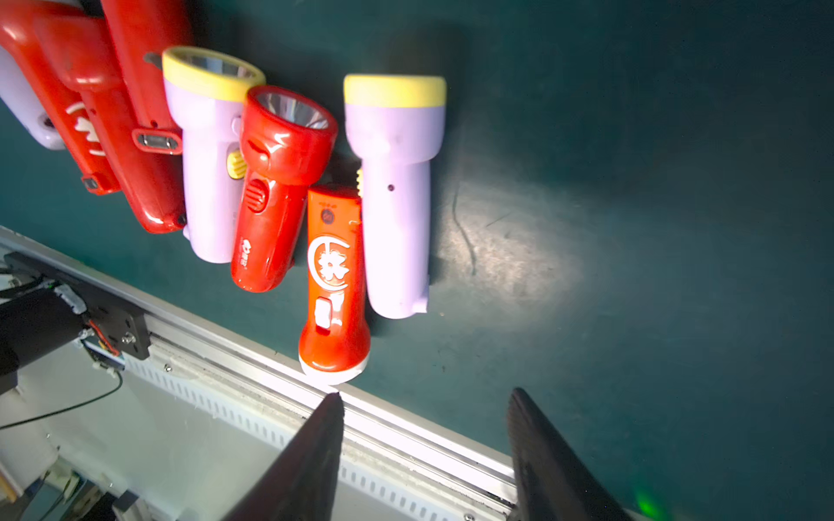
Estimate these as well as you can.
| the red flashlight seen at column 288, row 136 side relative to gripper (left/right) | Left |
| fingertip approach offset of the red flashlight seen at column 288, row 136 | 8.7 centimeters |
